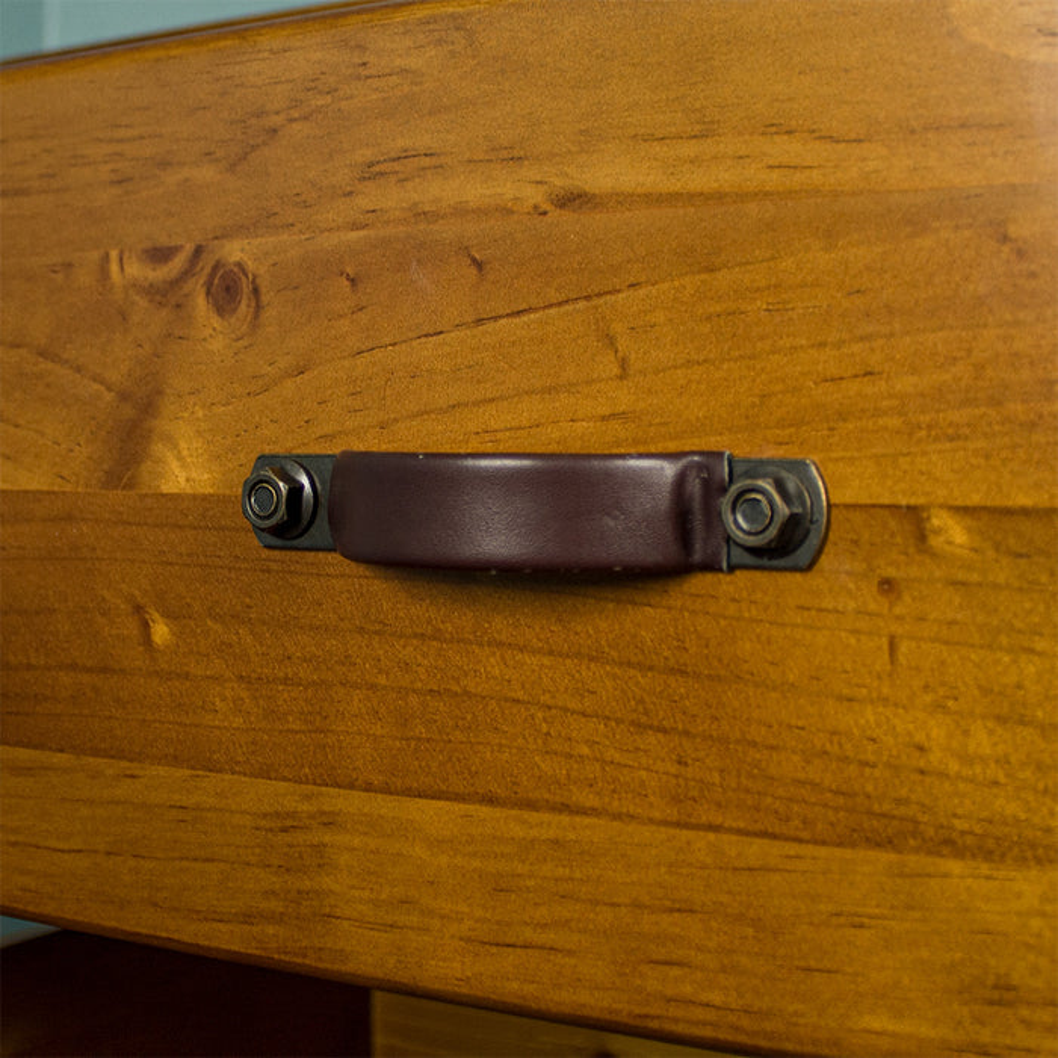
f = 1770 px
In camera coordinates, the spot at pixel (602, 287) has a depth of 15.4 inches.
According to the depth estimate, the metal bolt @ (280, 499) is 16.2 inches from the camera.
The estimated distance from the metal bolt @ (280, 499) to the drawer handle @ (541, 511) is 2.7 inches.
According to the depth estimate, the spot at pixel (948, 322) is 14.4 inches from the camera.
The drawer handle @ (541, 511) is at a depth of 15.0 inches.
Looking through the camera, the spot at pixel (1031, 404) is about 14.2 inches away.
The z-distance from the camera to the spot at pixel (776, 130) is 14.9 inches.
